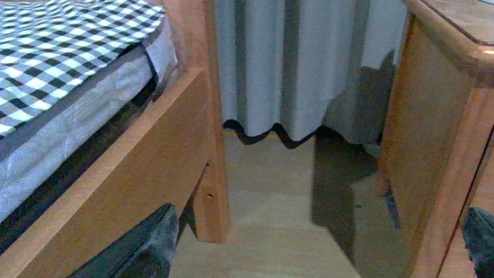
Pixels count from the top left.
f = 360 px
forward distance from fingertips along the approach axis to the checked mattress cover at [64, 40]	27 cm
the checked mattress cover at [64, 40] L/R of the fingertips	left
